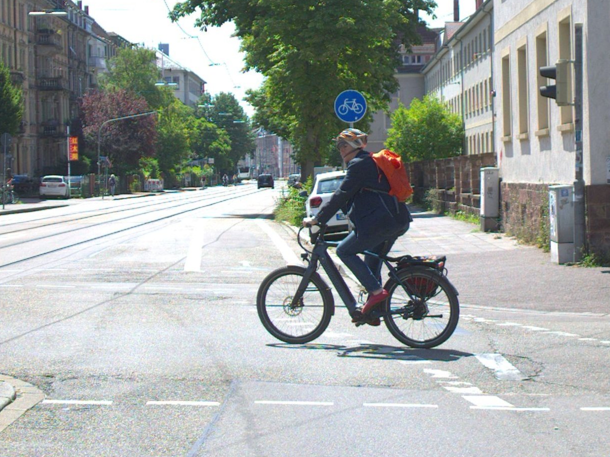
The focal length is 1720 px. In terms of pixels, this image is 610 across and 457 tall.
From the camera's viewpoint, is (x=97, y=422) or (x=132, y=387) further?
(x=132, y=387)

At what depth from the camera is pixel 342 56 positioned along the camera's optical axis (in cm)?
5059

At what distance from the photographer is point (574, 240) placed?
2377cm

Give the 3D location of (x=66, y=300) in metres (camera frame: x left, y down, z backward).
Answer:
(2.76, 0.82, -19.87)

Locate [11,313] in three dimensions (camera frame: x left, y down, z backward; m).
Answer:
(3.13, 0.90, -18.30)

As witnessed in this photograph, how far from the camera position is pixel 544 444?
988 cm

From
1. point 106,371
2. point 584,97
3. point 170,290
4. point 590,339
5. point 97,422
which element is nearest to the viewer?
point 97,422

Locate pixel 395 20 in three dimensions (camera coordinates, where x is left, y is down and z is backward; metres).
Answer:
(-3.09, -7.05, -58.35)

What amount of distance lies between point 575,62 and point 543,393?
38.7ft

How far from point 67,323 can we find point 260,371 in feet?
15.8

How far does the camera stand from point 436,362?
13.5 meters

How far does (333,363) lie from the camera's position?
13.7m

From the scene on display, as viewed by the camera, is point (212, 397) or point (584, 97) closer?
point (212, 397)

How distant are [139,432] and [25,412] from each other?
1047 millimetres

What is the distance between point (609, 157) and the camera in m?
23.2

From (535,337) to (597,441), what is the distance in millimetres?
5636

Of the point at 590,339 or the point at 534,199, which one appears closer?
the point at 590,339

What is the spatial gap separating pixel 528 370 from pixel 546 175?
655 inches

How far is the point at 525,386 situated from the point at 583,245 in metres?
11.5

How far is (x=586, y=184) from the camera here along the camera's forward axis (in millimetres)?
24839

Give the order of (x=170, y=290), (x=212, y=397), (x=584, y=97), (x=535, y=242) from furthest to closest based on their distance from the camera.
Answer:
(x=535, y=242) > (x=584, y=97) > (x=170, y=290) > (x=212, y=397)

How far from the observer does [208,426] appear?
405 inches

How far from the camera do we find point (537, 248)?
92.5 feet
